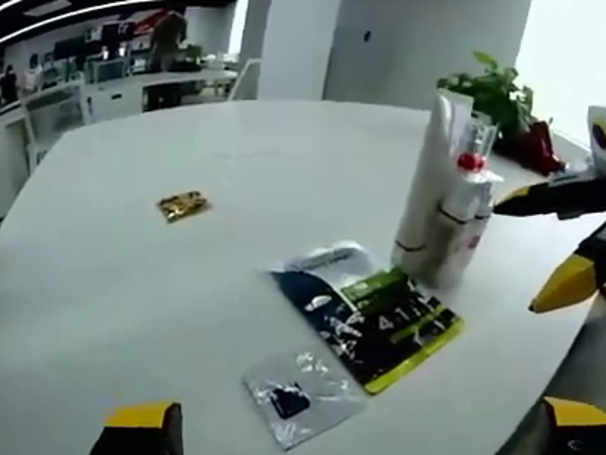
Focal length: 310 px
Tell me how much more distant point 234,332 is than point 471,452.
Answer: It's 8.8 cm deeper.
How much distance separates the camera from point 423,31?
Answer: Maybe 242.5 cm.
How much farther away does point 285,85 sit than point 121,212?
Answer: Looks like 241.5 cm.
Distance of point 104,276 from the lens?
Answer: Depth: 27.3 cm.
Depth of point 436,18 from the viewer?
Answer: 226.7 cm from the camera.
